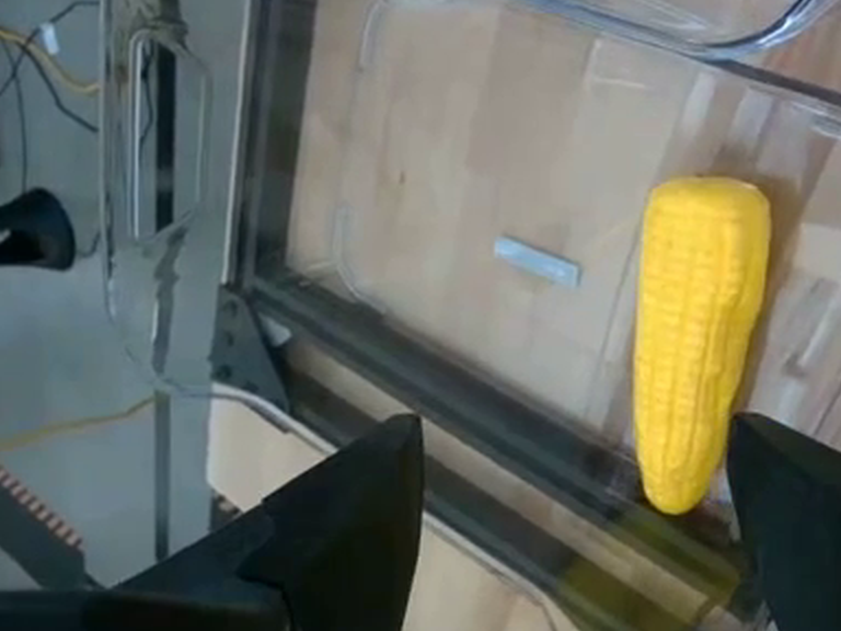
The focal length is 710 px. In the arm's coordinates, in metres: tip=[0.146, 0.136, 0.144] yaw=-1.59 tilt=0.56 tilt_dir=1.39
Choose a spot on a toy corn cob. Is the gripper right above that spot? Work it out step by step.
Toy corn cob: at (699, 336)
Spot straight below the gripper: (789, 277)
Error right in the image ≈ -0.022 m
Error up in the image ≈ -0.016 m
Image right, in the arm's axes = (cos(yaw), sin(yaw)) = (cos(-1.59), sin(-1.59)) = (-0.019, -1.000)
Image up, in the arm's axes = (-sin(yaw), cos(yaw)) = (1.000, -0.019)
Move = error right × image right + error up × image up = -0.022 × (-0.019, -1.000) + (-0.016) × (1.000, -0.019) = (-0.016, 0.022) m
New position = tip + move = (0.146, 0.136) + (-0.016, 0.022) = (0.130, 0.158) m
Distance to move = √((-0.016)² + 0.022²) = 0.027 m
Lined up (within 0.02 m)? 0.027 ≥ 0.02, so no
